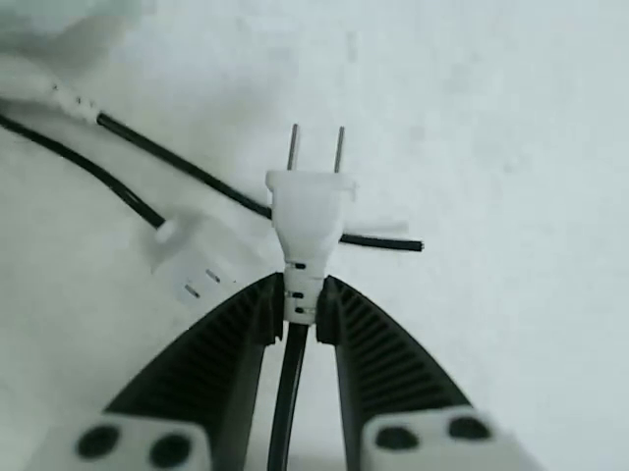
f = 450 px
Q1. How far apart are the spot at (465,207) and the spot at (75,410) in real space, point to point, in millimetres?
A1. roughly 232 millimetres

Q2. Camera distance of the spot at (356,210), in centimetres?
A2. Somewhere near 17.7 centimetres.

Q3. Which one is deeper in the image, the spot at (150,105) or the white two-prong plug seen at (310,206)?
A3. the spot at (150,105)

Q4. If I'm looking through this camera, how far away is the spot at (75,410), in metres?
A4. Roughly 0.249 metres from the viewpoint.

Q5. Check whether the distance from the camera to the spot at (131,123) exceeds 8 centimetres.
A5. yes

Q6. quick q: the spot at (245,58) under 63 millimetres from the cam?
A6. no

